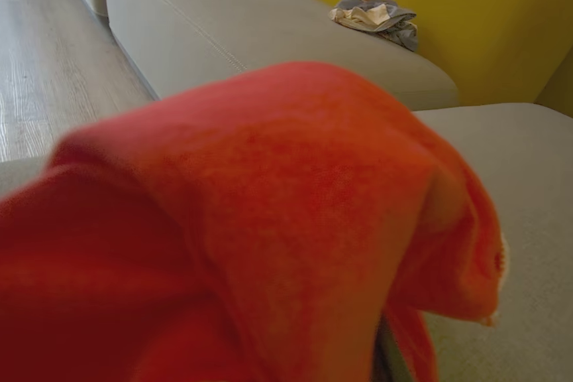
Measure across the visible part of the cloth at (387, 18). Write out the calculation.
Physical span: about 17.2 cm
Endpoints: (340, 2), (416, 29)
Span in pixels = sqrt((416 - 340)^2 + (29 - 2)^2) = 81 px
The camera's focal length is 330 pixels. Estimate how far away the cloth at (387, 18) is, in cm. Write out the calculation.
Distance = focal length * physical span / span in pixels = 330 * 17.2 / 81 = 70.1 cm
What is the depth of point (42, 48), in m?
1.09
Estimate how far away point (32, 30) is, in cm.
117.9
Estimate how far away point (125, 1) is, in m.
0.90
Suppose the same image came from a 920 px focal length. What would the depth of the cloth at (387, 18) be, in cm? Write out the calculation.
Distance = focal length * physical span / span in pixels = 920 * 17.2 / 81 = 195.4 cm
